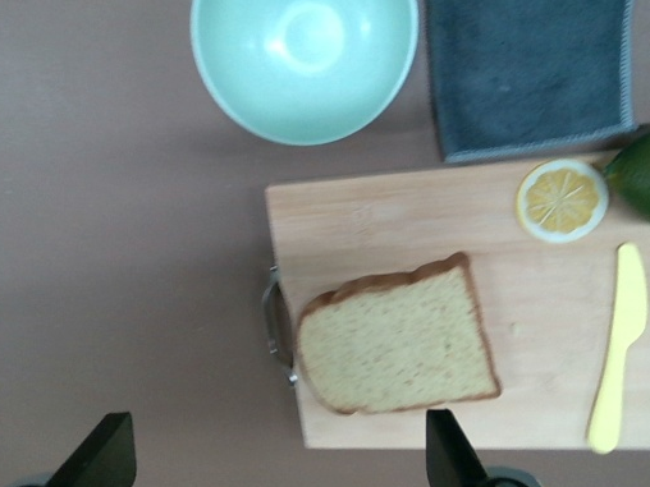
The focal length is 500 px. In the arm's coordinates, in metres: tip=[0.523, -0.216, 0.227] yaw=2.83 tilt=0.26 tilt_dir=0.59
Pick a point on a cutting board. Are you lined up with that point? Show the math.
Cutting board: pixel (343, 229)
Where the gripper would land: (344, 226)
Gap right in the image ~ -0.001 m
Gap up in the image ~ -0.003 m
Image right, in the arm's axes = (cos(yaw), sin(yaw)) = (cos(2.83), sin(2.83)) = (-0.952, 0.307)
Image up, in the arm's axes = (-sin(yaw), cos(yaw)) = (-0.307, -0.952)
Move = gap right * image right + gap up * image up = -0.001 * (-0.952, 0.307) + (-0.003) * (-0.307, -0.952) = (0.002, 0.003) m
Target = tip + move = (0.523, -0.216) + (0.002, 0.003) = (0.525, -0.213) m
Distance to move = sqrt(0.002**2 + 0.003**2) = 0.004 m
Lined up (within 0.02 m)? 0.004 < 0.02, so yes
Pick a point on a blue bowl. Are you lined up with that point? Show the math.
Blue bowl: pixel (306, 12)
Where the gripper would land: (344, 226)
Gap right in the image ~ -0.027 m
Gap up in the image ~ 0.147 m
Image right, in the arm's axes = (cos(yaw), sin(yaw)) = (cos(2.83), sin(2.83)) = (-0.952, 0.307)
Image up, in the arm's axes = (-sin(yaw), cos(yaw)) = (-0.307, -0.952)
Move = gap right * image right + gap up * image up = -0.027 * (-0.952, 0.307) + 0.147 * (-0.307, -0.952) = (-0.019, -0.148) m
Target = tip + move = (0.523, -0.216) + (-0.019, -0.148) = (0.504, -0.364) m
Distance to move = sqrt((-0.019)**2 + (-0.148)**2) = 0.149 m
Lined up (within 0.02 m)? 0.149 >= 0.02, so no
